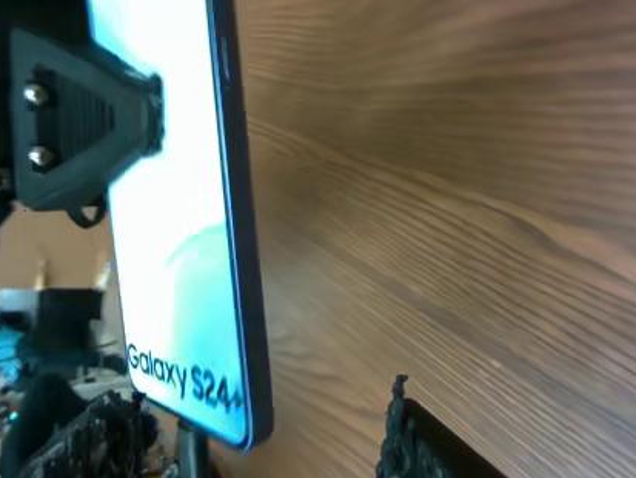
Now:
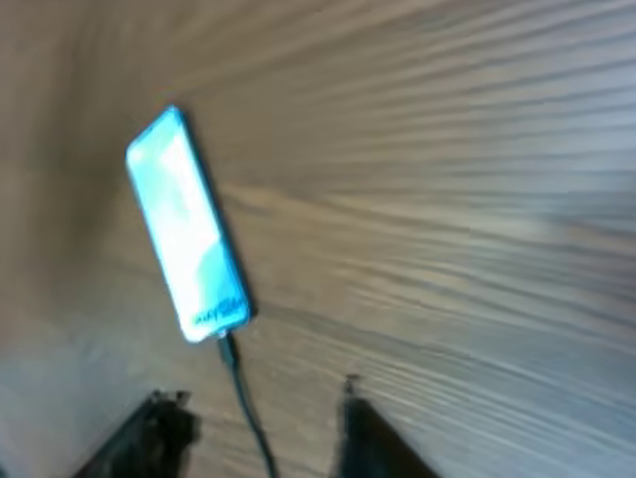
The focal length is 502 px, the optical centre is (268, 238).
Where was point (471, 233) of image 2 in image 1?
out of view
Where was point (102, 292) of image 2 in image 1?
[304, 276]
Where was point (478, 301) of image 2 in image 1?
out of view
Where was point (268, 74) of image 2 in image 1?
out of view
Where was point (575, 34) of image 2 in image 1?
out of view
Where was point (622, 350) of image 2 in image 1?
out of view
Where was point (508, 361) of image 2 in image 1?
out of view
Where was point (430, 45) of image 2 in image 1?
out of view
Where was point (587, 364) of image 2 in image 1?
out of view
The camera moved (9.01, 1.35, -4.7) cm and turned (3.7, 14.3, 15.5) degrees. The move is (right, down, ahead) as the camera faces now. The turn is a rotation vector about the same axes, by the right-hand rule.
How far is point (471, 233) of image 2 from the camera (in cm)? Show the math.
In image 1: out of view, so can't triangulate
Depth ≈ 23.4 cm
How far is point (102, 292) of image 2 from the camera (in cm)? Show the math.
In image 1: (304, 276)
Lens distortion: small
Without the rotation = (304, 276) rotated by (-3.7, -14.3, -15.5) degrees = (193, 315)
Shift in x = 193 - 102 = 91 px
Pixels from centre = 193 - 268 = -75 px
Depth = (focal length · move right - pixels from centre · move ahead) / shift = (502 · 9.01 - (-75) · (-4.7)) / 91 = (4523.02 - 352.5) / 91 = 4170.52 / 91 = 45.8 cm
